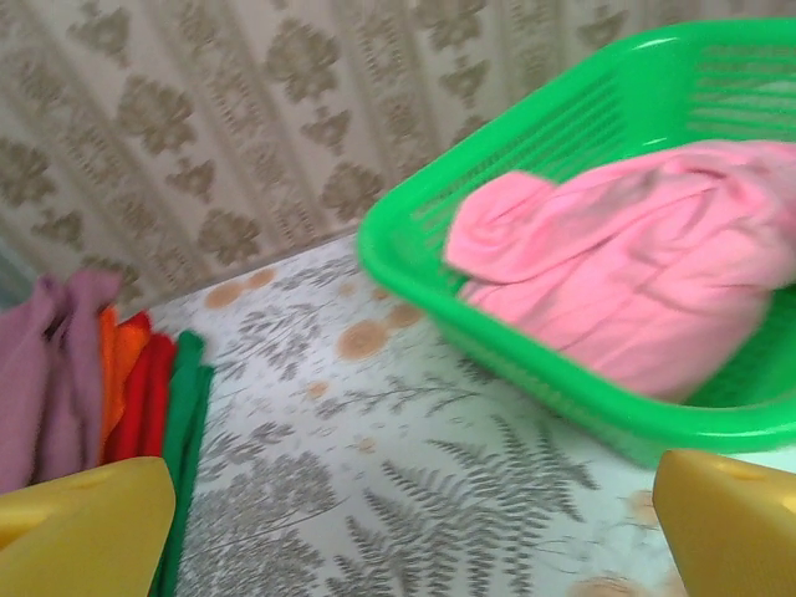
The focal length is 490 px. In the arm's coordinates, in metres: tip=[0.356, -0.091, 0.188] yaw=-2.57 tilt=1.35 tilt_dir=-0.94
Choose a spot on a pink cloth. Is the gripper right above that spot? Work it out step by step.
Pink cloth: pixel (642, 266)
Where the gripper would land: below the picture
Offset right in the picture ≈ 0.120 m
Offset up in the picture ≈ 0.199 m
Picture right, in the arm's axes = (cos(yaw), sin(yaw)) = (cos(-2.57), sin(-2.57)) = (-0.841, -0.541)
Picture up, in the arm's axes = (-sin(yaw), cos(yaw)) = (0.541, -0.841)
Move = offset right * picture right + offset up * picture up = 0.120 * (-0.841, -0.541) + 0.199 * (0.541, -0.841) = (0.007, -0.232) m
Target = tip + move = (0.356, -0.091) + (0.007, -0.232) = (0.363, -0.323) m
Length of the move = sqrt(0.007^2 + (-0.232)^2) = 0.232 m
Lined up (within 0.02 m)? 0.232 >= 0.02, so no
